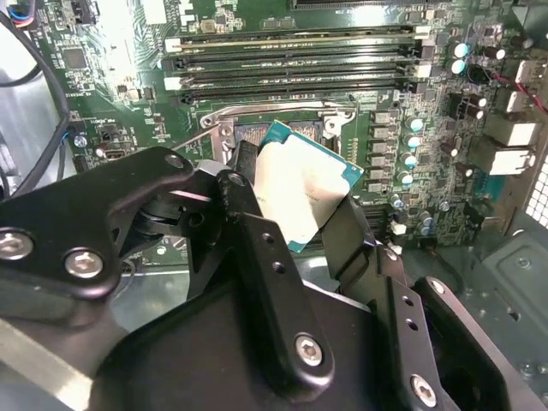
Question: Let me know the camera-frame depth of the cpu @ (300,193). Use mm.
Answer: In this image, the depth of the cpu @ (300,193) is roughly 148 mm.

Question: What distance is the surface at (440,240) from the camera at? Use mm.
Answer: Seen from the camera, the surface at (440,240) lies at a depth of 290 mm.

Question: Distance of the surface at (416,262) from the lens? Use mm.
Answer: Looking through the camera, the surface at (416,262) is about 281 mm away.

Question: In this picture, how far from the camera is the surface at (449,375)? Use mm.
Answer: Seen from the camera, the surface at (449,375) lies at a depth of 96 mm.

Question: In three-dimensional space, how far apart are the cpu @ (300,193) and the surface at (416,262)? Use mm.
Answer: The distance from the cpu @ (300,193) to the surface at (416,262) is 180 mm.

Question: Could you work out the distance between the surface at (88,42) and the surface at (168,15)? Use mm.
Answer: The vector from the surface at (88,42) to the surface at (168,15) has a length of 52 mm.

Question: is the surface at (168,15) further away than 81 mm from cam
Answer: yes

